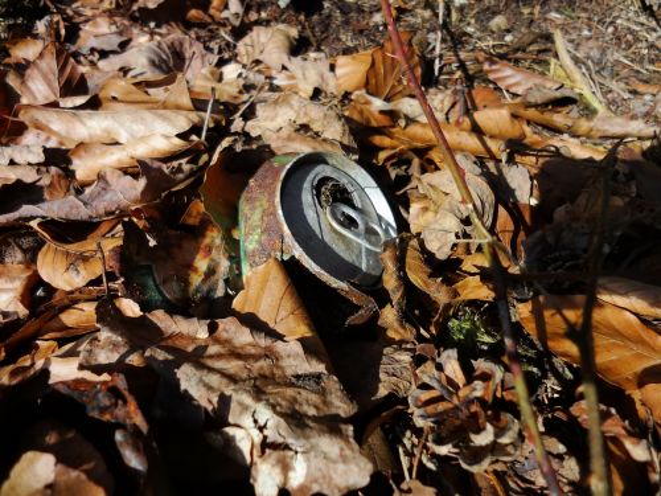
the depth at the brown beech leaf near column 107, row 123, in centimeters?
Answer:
It's roughly 39.3 cm from the lens.
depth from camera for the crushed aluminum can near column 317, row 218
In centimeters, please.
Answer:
The camera is 36.4 cm from the crushed aluminum can near column 317, row 218.
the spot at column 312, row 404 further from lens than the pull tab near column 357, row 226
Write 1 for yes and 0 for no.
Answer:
0
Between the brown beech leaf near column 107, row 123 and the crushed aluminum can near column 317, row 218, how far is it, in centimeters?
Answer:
They're about 10.8 cm apart.
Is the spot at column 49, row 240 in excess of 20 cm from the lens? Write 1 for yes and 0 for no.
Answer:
1
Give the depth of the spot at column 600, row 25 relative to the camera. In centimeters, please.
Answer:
Approximately 49.9 cm.
